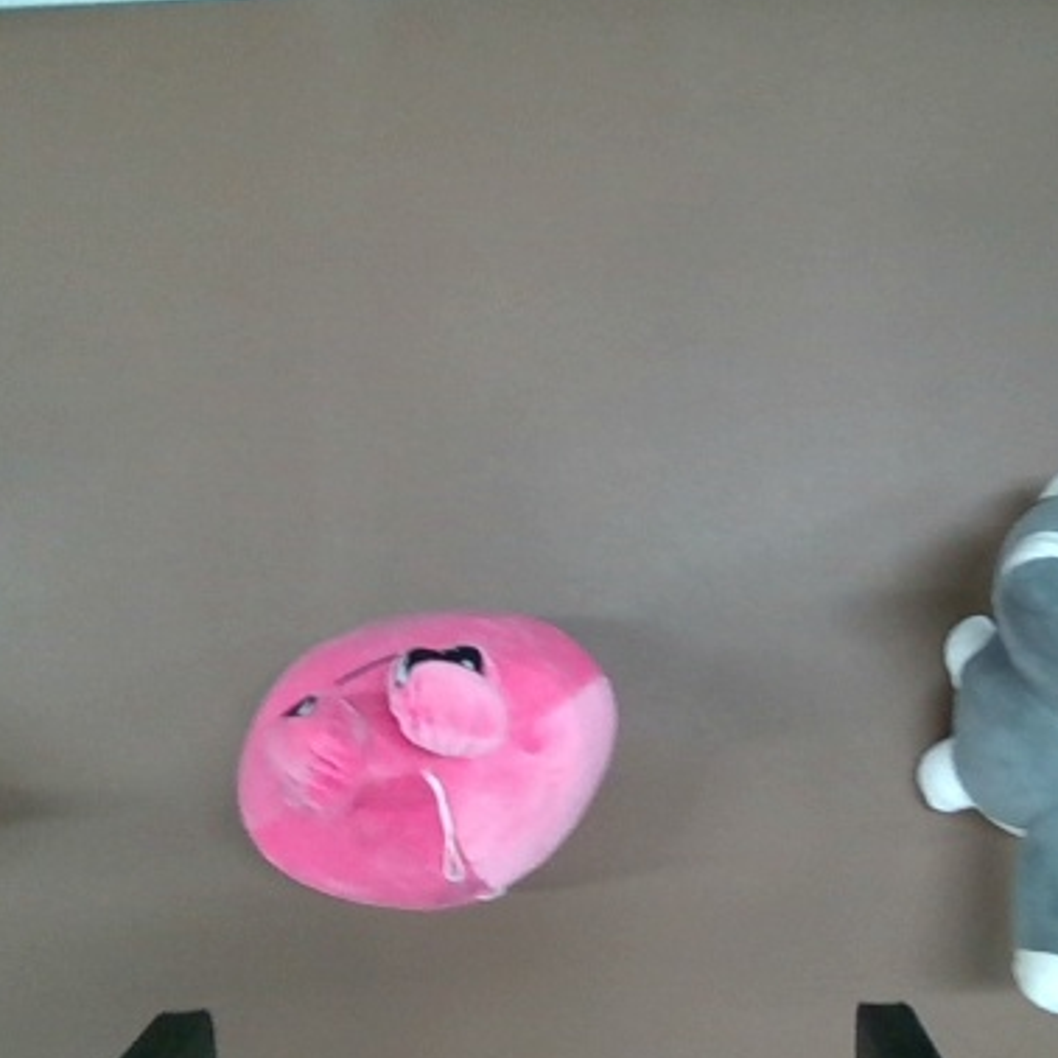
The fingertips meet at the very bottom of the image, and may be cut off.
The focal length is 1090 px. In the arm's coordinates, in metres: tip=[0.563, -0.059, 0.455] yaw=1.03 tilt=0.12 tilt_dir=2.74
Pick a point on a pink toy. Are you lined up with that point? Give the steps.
Pink toy: pixel (424, 754)
Where the gripper would land: (593, 755)
Gap right in the picture ≈ -0.072 m
Gap up in the picture ≈ 0.008 m
Picture right, in the arm's axes = (cos(yaw), sin(yaw)) = (cos(1.03), sin(1.03)) = (0.515, 0.857)
Picture up, in the arm's axes = (-sin(yaw), cos(yaw)) = (-0.857, 0.515)
Move = gap right × picture right + gap up × picture up = -0.072 × (0.515, 0.857) + 0.008 × (-0.857, 0.515) = (-0.044, -0.058) m
Goal = tip + move = (0.563, -0.059) + (-0.044, -0.058) = (0.519, -0.117) m
Length of the move = √((-0.044)² + (-0.058)²) = 0.073 m
Lined up (within 0.02 m)? 0.073 ≥ 0.02, so no
